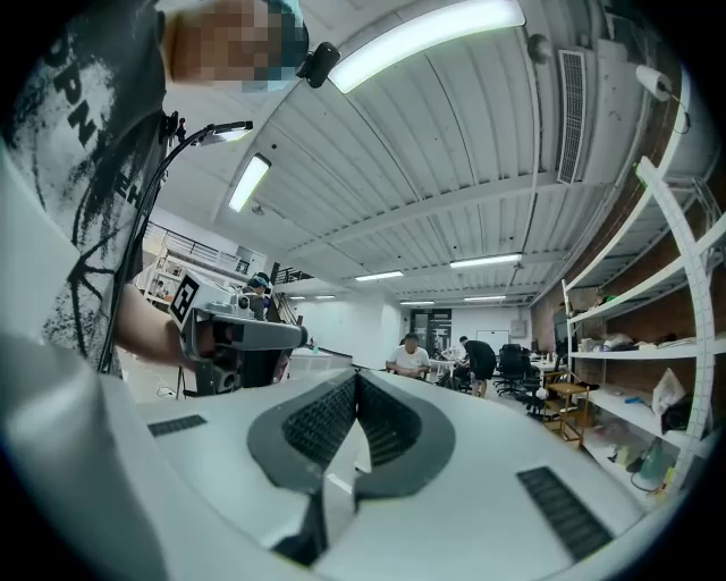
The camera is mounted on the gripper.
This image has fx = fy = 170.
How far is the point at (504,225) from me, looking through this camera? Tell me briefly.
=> It's roughly 2.09 m from the lens.
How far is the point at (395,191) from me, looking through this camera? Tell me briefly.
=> It's roughly 2.01 m from the lens.
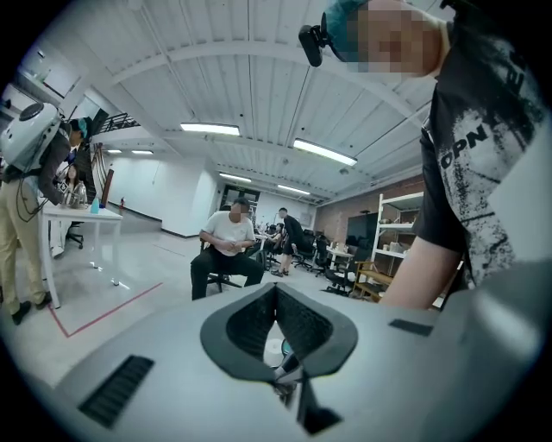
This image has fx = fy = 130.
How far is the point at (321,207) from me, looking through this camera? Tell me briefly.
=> It's roughly 5.48 m from the lens.
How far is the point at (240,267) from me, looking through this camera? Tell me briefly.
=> It's roughly 1.40 m from the lens.
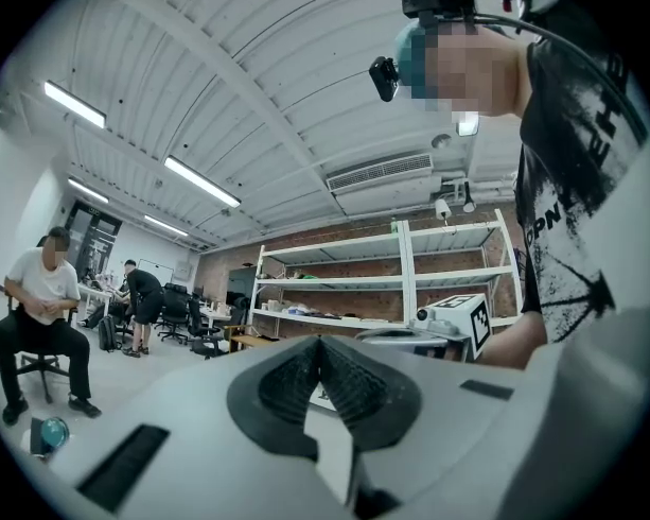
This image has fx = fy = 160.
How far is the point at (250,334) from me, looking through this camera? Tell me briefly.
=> It's roughly 1.95 m from the lens.
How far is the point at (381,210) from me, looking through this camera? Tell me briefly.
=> It's roughly 2.29 m from the lens.
